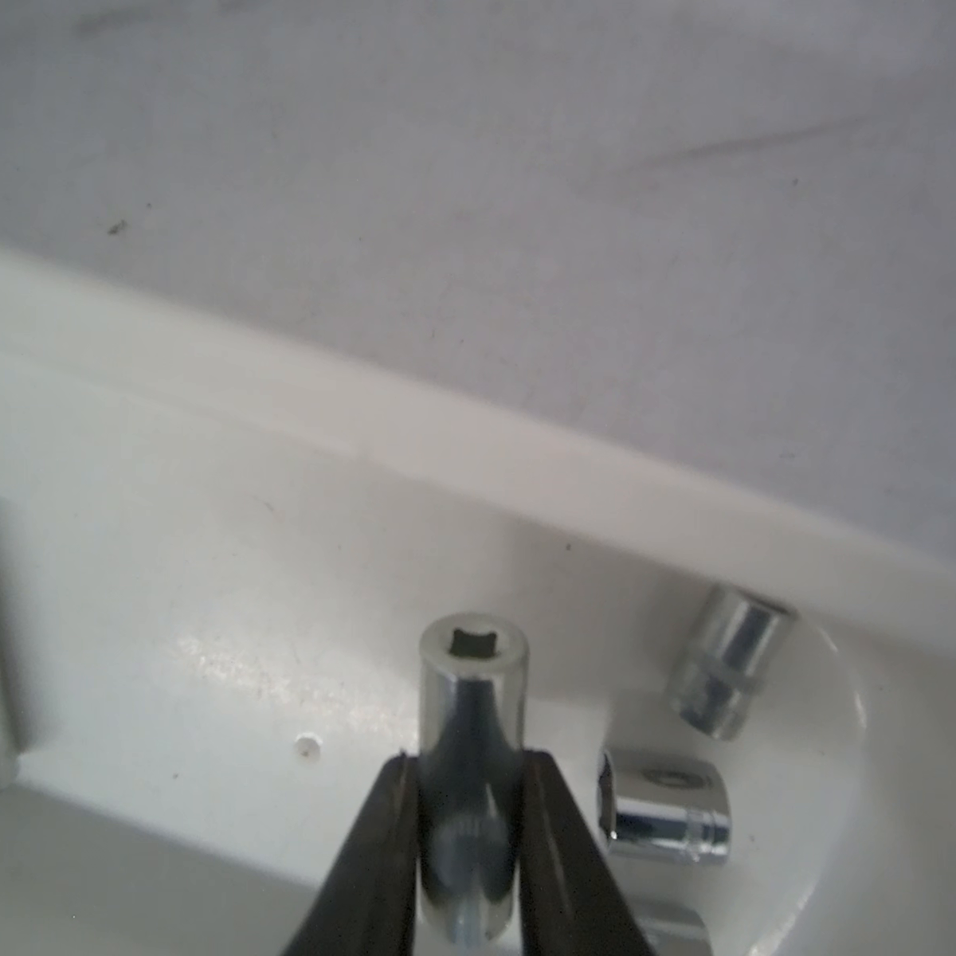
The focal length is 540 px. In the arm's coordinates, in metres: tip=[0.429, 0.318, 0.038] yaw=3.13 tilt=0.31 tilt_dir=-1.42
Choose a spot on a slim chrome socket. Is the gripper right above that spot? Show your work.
Slim chrome socket: at (474, 687)
Going straight down, the gripper lands at: (475, 784)
Gap right in the image ~ 0.001 m
Gap up in the image ~ 0.026 m
Image right, in the arm's axes = (cos(yaw), sin(yaw)) = (cos(3.13), sin(3.13)) = (-1.000, 0.012)
Image up, in the arm's axes = (-sin(yaw), cos(yaw)) = (-0.012, -1.000)
Move = gap right * image right + gap up * image up = 0.001 * (-1.000, 0.012) + 0.026 * (-0.012, -1.000) = (-0.001, -0.026) m
Target = tip + move = (0.429, 0.318) + (-0.001, -0.026) = (0.428, 0.292) m
Length of the move = sqrt((-0.001)**2 + (-0.026)**2) = 0.026 m
Lined up (within 0.02 m)? 0.026 >= 0.02, so no
